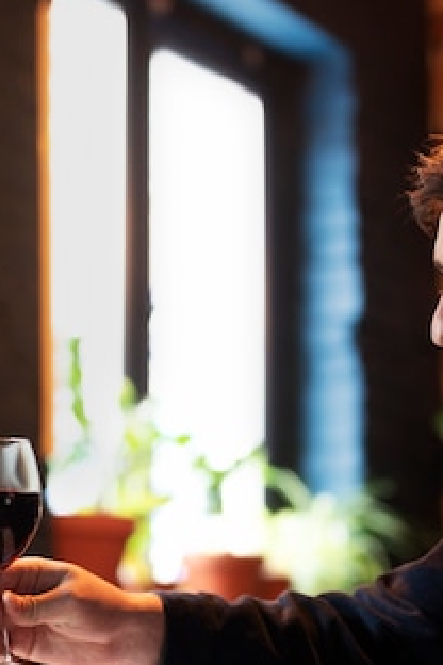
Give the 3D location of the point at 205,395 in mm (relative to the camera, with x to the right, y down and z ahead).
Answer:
(-42, 165, 4402)

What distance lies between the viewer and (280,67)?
4837mm

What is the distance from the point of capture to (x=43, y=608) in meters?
1.52

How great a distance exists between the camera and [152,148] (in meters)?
4.24

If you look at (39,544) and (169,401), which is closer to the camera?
(39,544)

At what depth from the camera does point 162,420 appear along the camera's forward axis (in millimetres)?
4082

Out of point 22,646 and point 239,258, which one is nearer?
point 22,646

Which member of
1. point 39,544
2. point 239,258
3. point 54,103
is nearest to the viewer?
point 39,544

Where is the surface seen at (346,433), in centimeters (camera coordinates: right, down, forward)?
(35, 28, 466)

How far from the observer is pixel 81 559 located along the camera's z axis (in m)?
3.21

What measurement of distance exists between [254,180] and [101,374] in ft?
3.38

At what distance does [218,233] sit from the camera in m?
4.51

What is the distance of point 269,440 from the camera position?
467 centimetres

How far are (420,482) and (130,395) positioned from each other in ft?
4.91

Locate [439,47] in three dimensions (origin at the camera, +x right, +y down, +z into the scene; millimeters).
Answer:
(690, -898, 5286)

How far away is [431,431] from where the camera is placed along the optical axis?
16.5 feet

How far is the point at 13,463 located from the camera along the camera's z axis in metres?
1.44

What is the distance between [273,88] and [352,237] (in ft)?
1.64

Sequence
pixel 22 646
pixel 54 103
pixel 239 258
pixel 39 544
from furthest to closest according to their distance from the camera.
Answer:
pixel 239 258 → pixel 54 103 → pixel 39 544 → pixel 22 646

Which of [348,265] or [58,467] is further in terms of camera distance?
[348,265]

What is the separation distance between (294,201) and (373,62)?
487 millimetres

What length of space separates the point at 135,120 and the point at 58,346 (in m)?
0.71

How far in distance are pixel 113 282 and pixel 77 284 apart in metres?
0.16
